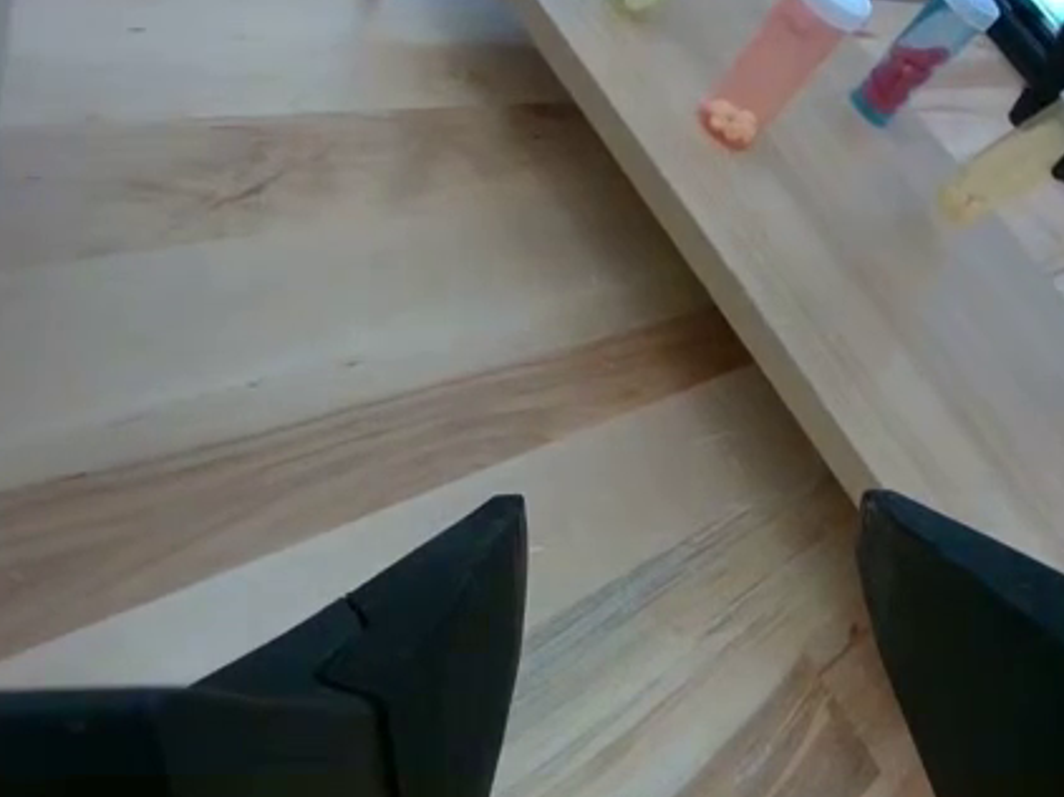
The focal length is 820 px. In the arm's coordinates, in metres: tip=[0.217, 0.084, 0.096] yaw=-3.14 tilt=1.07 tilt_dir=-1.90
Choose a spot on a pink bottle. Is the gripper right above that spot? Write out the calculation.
Pink bottle: pixel (775, 54)
Where the gripper would land: (415, 716)
Gap right in the picture ≈ 0.064 m
Gap up in the picture ≈ 0.200 m
Picture right, in the arm's axes = (cos(yaw), sin(yaw)) = (cos(-3.14), sin(-3.14)) = (-1.000, -0.002)
Picture up, in the arm's axes = (-sin(yaw), cos(yaw)) = (0.002, -1.000)
Move = gap right × picture right + gap up × picture up = 0.064 × (-1.000, -0.002) + 0.200 × (0.002, -1.000) = (-0.064, -0.200) m
Goal = tip + move = (0.217, 0.084) + (-0.064, -0.200) = (0.153, -0.116) m
Length of the move = √((-0.064)² + (-0.200)²) = 0.210 m
Lined up (within 0.02 m)? 0.210 ≥ 0.02, so no
